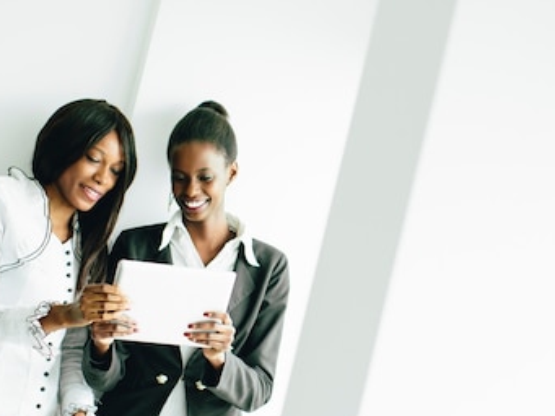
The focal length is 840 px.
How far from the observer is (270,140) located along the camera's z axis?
8.90 feet

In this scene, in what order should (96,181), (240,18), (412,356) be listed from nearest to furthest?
1. (412,356)
2. (96,181)
3. (240,18)

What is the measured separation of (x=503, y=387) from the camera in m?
1.16

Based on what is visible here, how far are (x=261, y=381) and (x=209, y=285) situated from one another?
492 mm

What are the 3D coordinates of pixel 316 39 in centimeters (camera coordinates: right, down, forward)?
(13, -55, 277)

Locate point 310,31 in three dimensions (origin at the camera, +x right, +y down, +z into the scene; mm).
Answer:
(108, -577, 2763)

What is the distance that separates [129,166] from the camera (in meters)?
2.32

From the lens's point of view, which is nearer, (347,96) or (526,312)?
(526,312)

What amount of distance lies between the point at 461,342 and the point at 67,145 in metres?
1.43

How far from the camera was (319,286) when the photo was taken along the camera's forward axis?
1.20 metres

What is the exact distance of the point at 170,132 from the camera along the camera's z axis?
8.45ft

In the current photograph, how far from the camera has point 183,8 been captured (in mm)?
2595

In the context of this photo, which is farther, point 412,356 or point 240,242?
point 240,242

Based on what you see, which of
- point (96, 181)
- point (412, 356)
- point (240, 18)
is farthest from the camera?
point (240, 18)

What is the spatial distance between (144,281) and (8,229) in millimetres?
429

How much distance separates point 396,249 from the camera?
1072 mm

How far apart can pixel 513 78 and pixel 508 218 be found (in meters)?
0.19

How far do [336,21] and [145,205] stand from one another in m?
0.87

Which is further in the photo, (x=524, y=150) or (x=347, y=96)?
(x=347, y=96)

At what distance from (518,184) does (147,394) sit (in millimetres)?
1440

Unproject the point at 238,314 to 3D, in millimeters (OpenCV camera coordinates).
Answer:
(-110, 305, 2414)

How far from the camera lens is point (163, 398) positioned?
2.28 metres

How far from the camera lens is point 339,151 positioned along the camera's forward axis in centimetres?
281
